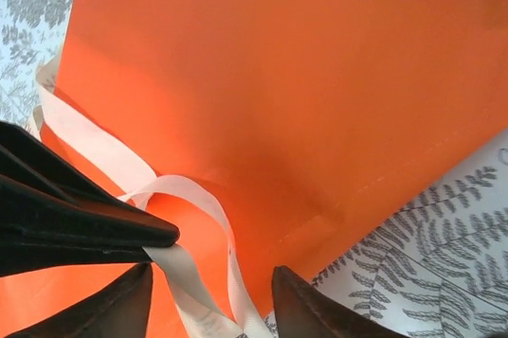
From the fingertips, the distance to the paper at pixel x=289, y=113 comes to 0.08 meters.
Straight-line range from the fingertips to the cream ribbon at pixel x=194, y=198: 0.05 meters.
